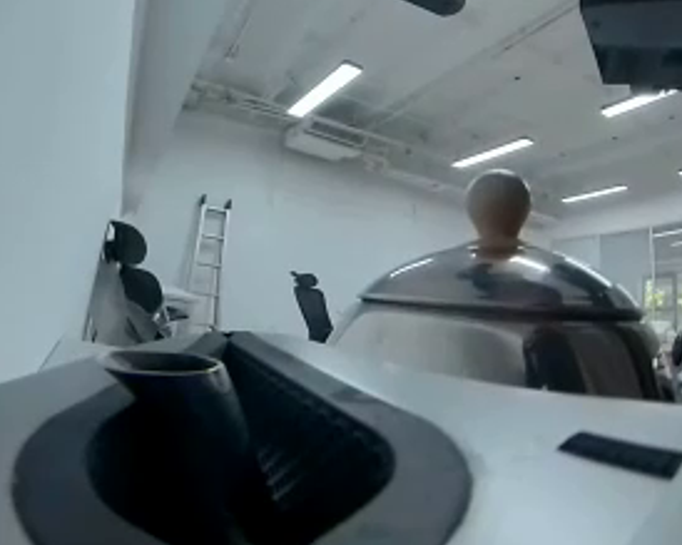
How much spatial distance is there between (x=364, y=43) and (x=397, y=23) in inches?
16.23

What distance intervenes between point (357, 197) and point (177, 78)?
4.656 metres

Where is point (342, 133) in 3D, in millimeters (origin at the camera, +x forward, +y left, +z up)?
(4814, -74, 1805)

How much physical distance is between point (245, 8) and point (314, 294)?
2.647 m

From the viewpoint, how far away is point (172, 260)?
418.3 centimetres

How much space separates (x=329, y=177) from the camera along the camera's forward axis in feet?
17.423

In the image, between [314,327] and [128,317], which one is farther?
[314,327]

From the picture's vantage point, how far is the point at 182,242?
4256 millimetres

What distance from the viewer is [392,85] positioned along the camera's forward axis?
4.109 metres

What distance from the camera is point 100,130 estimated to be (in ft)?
1.765

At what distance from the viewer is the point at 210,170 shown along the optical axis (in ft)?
14.611

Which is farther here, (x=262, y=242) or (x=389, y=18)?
(x=262, y=242)

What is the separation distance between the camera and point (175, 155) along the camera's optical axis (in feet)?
13.850

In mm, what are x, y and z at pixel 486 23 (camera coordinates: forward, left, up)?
(3043, -1489, 2149)

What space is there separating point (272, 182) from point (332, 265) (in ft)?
4.478

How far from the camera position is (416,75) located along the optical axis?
3.899 meters

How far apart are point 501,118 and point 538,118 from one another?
511 millimetres

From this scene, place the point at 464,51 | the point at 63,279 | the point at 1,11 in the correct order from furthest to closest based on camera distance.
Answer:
the point at 464,51
the point at 63,279
the point at 1,11

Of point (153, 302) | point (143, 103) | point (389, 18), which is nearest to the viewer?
point (143, 103)

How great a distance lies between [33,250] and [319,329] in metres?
3.089

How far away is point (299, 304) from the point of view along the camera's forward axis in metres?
3.290

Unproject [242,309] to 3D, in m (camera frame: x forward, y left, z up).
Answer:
(4.581, 1.159, -0.482)

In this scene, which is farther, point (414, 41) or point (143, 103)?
point (414, 41)
